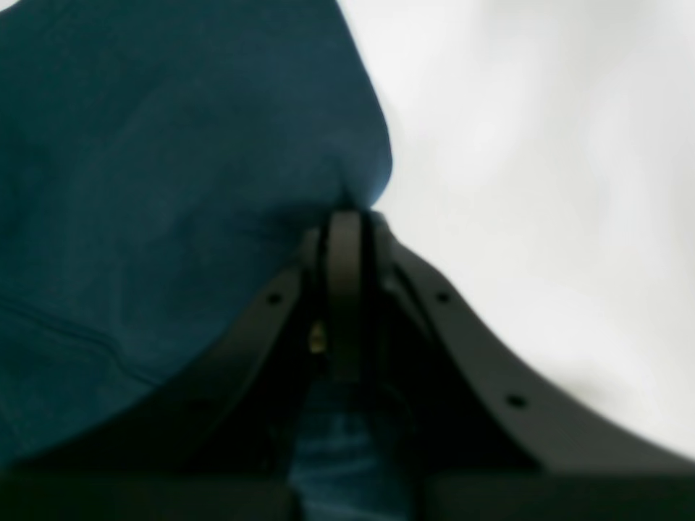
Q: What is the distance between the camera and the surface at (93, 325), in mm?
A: The camera is 134 mm from the surface at (93, 325).
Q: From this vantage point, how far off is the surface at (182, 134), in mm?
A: The depth is 127 mm.
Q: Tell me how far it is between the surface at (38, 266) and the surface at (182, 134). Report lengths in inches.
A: They're about 2.6 in apart.
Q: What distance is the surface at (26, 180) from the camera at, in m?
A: The surface at (26, 180) sits about 0.130 m away.
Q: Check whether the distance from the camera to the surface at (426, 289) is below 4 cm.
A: nope
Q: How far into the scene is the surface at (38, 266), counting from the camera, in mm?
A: That's 132 mm.
